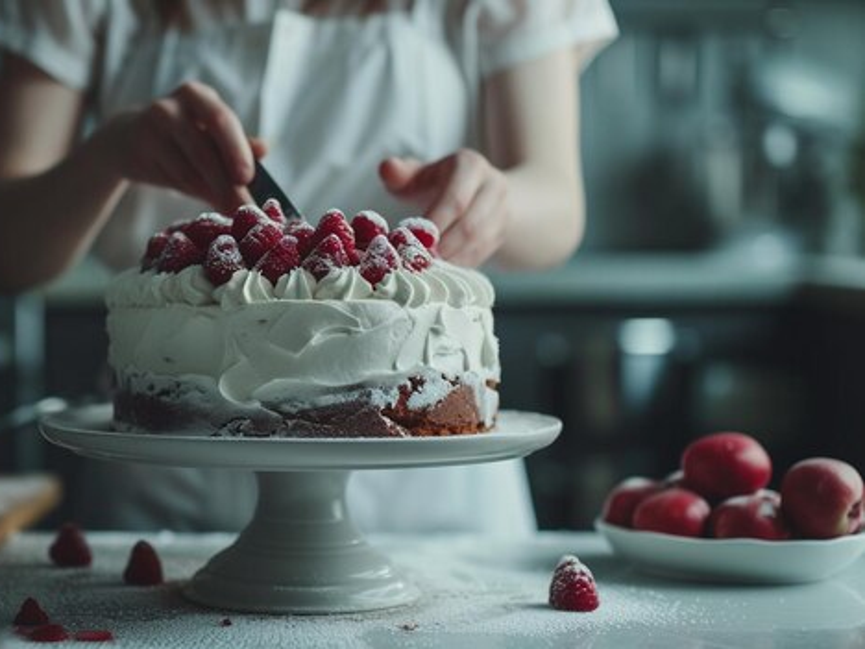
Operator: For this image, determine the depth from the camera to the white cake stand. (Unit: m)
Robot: About 1.34 m.
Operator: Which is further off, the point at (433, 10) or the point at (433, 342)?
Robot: The point at (433, 10).
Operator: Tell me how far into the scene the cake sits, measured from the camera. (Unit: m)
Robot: About 1.27 m.
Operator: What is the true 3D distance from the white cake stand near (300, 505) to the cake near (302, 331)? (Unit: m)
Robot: About 0.13 m.
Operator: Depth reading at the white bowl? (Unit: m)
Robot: About 1.34 m.
